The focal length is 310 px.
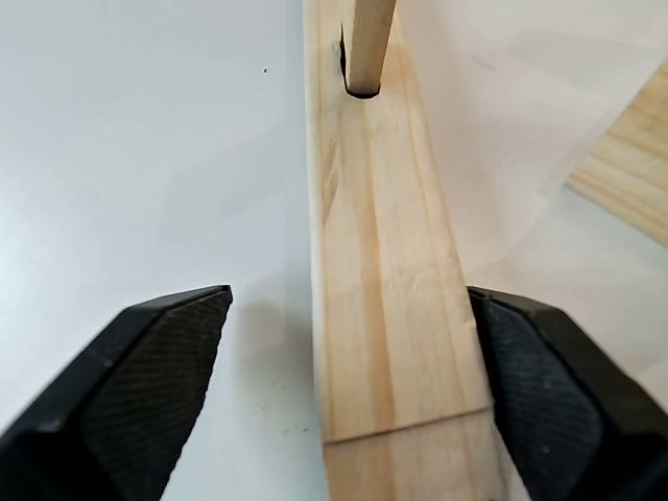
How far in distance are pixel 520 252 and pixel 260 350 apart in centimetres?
9.9

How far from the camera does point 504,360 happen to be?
71 mm

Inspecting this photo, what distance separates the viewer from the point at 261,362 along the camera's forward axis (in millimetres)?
102

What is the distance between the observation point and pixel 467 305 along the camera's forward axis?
79mm

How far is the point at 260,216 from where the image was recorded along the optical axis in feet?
0.39

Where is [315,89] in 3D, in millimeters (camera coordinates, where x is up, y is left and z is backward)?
(59, 8, -102)

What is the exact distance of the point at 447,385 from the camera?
0.235ft

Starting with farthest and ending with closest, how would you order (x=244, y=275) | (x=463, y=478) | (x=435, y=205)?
(x=244, y=275) → (x=435, y=205) → (x=463, y=478)

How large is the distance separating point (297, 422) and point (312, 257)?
0.05 m

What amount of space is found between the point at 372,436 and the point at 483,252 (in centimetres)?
7.9

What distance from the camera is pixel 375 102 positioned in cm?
9.9

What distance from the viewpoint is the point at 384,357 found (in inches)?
2.92

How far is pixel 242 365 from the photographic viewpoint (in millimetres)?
101

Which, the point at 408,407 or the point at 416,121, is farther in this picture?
the point at 416,121

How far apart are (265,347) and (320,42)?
0.10 meters

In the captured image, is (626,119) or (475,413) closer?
(475,413)

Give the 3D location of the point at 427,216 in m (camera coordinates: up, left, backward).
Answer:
(0.016, -0.025, -0.089)
